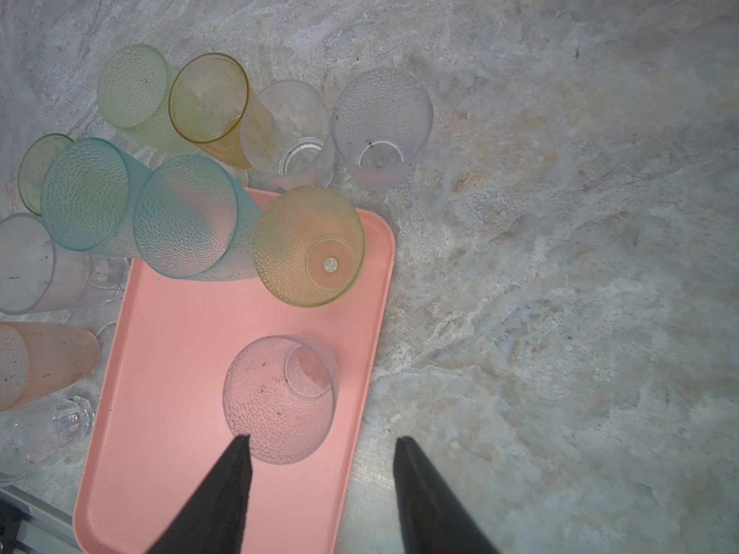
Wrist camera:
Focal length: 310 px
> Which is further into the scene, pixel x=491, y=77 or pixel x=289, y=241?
Pixel x=491, y=77.
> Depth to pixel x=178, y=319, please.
304 millimetres.
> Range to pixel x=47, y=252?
243 millimetres.
